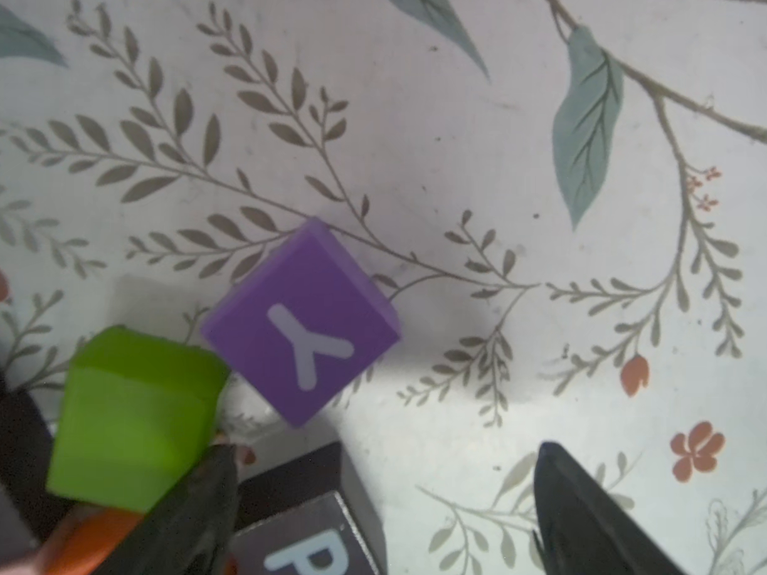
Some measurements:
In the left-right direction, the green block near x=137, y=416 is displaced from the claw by 54 mm left.
